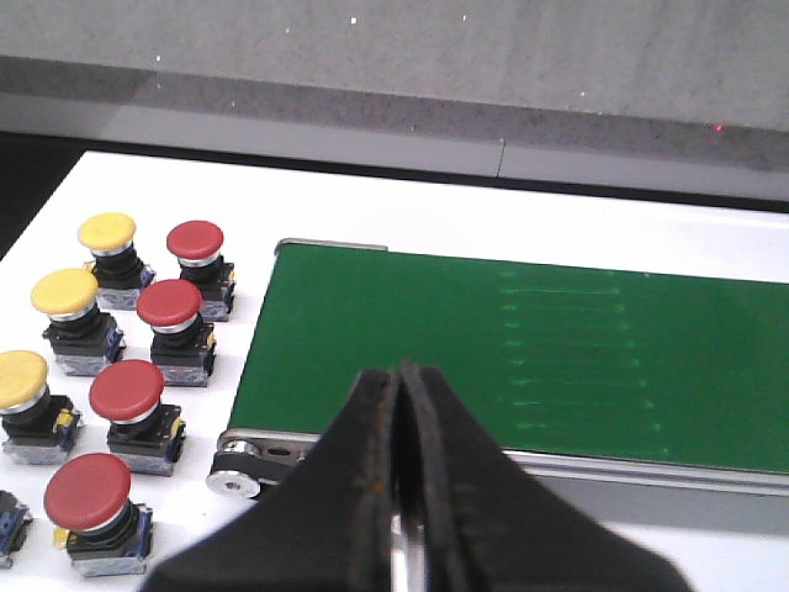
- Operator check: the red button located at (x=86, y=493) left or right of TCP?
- Left
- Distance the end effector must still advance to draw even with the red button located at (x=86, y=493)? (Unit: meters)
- 0.142 m
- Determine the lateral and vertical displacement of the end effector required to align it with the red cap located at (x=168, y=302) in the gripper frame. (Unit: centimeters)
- 13.8 cm left / 8.0 cm down
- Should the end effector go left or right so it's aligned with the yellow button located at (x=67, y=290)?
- Left
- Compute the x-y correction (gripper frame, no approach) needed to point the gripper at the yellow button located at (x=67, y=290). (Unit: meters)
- 0.200 m left / 0.073 m down
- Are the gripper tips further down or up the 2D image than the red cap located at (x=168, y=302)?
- Down
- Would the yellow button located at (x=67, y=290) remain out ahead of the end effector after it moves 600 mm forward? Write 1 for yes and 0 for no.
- 0
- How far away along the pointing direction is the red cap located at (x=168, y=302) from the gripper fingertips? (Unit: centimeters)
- 25.4 cm
